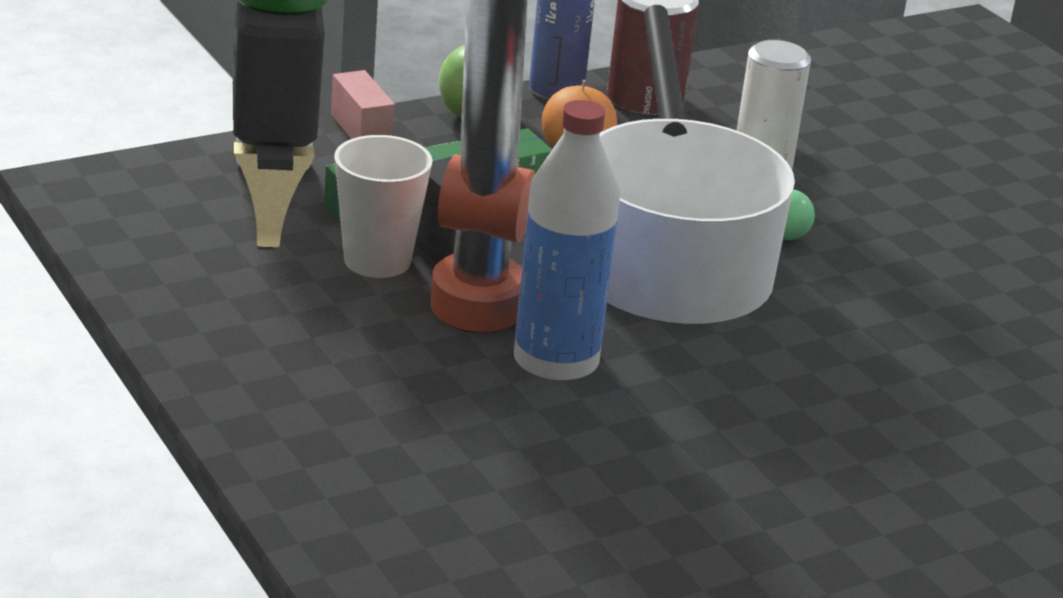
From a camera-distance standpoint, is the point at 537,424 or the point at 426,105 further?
the point at 426,105

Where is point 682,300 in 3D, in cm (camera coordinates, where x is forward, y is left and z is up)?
(168.6, -11.8, -0.1)

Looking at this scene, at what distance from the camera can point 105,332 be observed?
162.1 cm

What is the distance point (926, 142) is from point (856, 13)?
1.691m

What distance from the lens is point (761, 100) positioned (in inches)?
72.00

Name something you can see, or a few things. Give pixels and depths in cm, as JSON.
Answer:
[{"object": "can", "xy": [775, 95], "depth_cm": 182.2}]

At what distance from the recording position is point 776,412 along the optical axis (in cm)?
160.3

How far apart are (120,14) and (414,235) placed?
92.13 inches

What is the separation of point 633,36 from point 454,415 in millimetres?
536

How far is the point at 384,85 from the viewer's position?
12.334ft

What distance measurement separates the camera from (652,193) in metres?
1.819

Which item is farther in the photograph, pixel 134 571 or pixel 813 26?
pixel 813 26

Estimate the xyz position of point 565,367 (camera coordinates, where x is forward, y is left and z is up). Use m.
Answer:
(1.609, -0.026, -0.051)

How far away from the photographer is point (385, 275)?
5.629 ft

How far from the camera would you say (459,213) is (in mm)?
1615

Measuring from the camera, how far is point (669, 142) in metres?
1.797

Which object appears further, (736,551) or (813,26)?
(813,26)

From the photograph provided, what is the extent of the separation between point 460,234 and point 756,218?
229 millimetres
